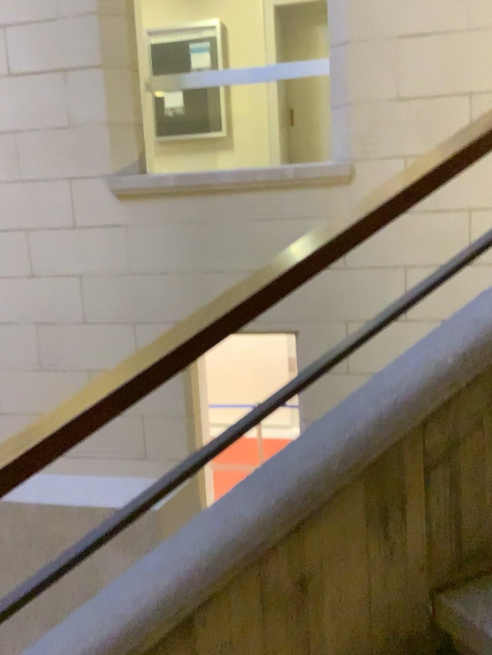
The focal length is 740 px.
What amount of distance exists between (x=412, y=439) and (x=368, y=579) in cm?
31

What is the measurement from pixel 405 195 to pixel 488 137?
0.89 ft

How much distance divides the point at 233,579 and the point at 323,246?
673mm

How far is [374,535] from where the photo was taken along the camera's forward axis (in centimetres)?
156

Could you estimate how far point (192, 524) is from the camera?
5.15 ft

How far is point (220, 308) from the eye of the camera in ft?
4.67

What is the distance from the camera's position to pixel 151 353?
1380 millimetres

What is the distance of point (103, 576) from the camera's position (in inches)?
62.0

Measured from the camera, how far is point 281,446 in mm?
1724

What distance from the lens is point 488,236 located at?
1734 millimetres

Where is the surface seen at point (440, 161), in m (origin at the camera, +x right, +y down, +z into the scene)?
(0.42, -0.36, 1.59)

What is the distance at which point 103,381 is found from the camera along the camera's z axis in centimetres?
135

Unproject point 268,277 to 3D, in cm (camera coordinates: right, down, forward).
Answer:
(4, -10, 146)

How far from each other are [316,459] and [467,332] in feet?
1.64

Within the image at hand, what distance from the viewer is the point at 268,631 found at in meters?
1.47

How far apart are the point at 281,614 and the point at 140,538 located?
1.13 feet

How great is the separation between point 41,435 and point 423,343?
0.93 meters

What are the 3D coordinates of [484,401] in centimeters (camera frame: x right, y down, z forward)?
(53, 17, 165)
